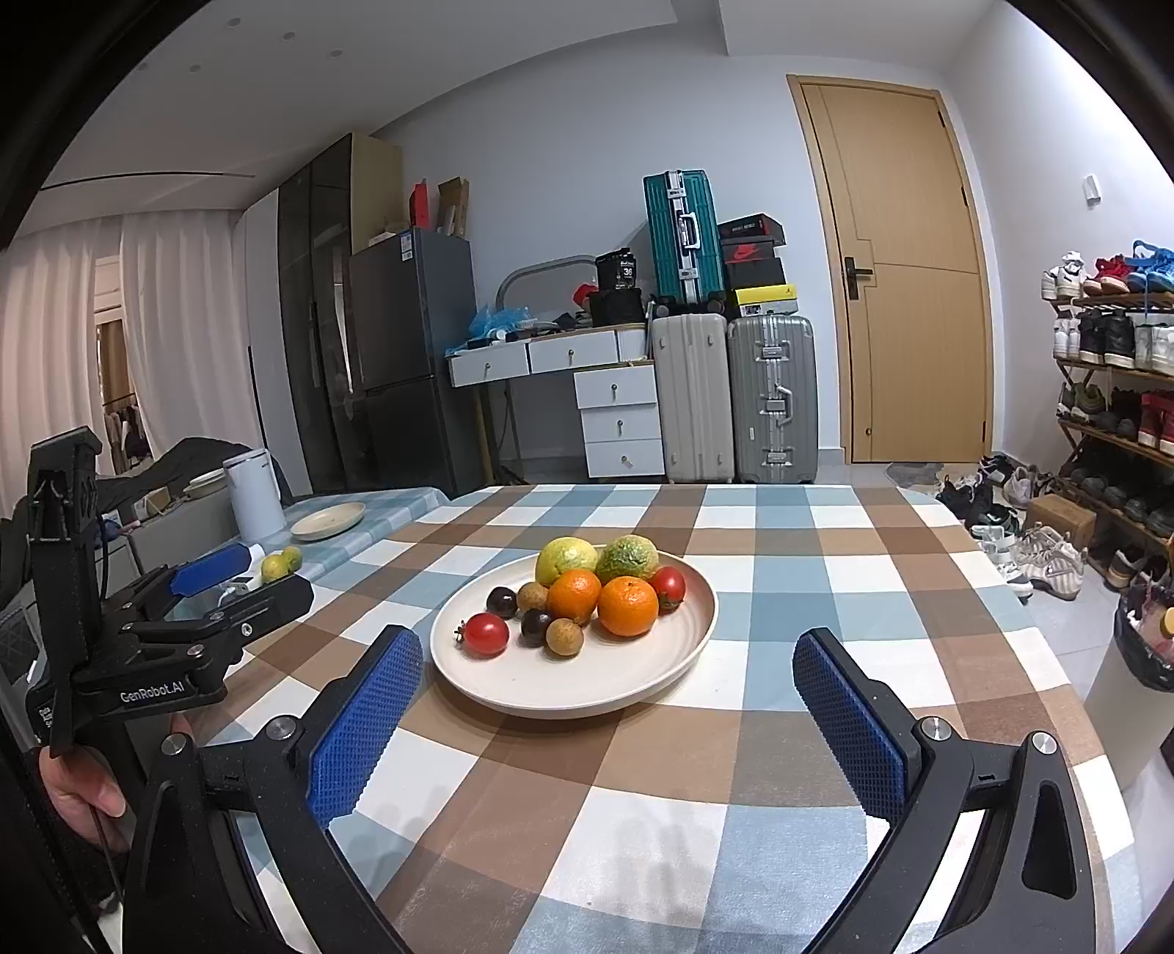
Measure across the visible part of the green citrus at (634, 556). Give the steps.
Actual span ~ 4.7 cm
Edges: (598, 560), (658, 555)
Span in the image = sqrt((658 - 598)**2 + (560 - 555)**2) = 60 px
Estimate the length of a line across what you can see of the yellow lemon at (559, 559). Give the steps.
Actual span ~ 5.1 cm
Edges: (534, 568), (594, 548)
Span in the image = sqrt((594 - 534)**2 + (568 - 548)**2) = 63 px
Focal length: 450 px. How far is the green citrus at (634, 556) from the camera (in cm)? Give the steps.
Depth = focal length * actual span / span in the image = 450 * 4.7 / 60 = 35.2 cm
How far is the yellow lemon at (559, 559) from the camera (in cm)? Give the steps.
Depth = focal length * actual span / span in the image = 450 * 5.1 / 63 = 36.4 cm
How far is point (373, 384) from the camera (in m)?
2.268
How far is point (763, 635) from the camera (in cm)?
29.2
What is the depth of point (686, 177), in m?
1.721
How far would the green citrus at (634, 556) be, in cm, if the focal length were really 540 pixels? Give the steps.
Depth = focal length * actual span / span in the image = 540 * 4.7 / 60 = 42.3 cm
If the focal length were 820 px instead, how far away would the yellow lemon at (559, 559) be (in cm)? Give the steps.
Depth = focal length * actual span / span in the image = 820 * 5.1 / 63 = 66.4 cm
